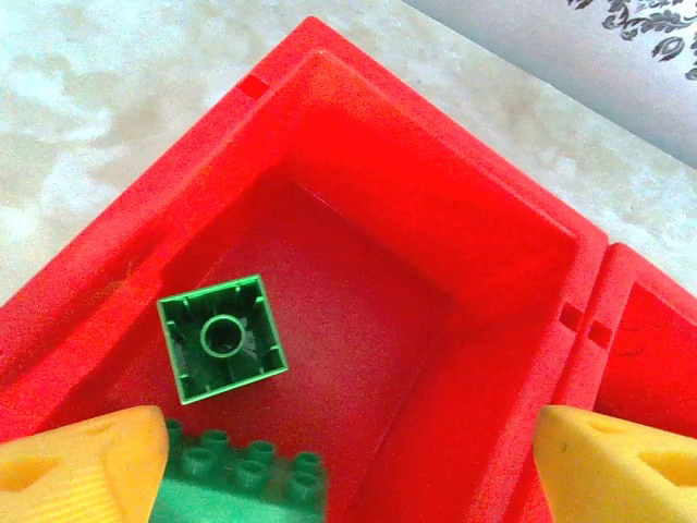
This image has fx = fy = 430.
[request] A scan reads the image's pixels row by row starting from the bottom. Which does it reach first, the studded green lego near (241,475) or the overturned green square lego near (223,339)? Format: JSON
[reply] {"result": "the studded green lego"}
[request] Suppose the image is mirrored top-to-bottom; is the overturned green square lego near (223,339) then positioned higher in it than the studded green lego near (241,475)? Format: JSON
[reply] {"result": "no"}
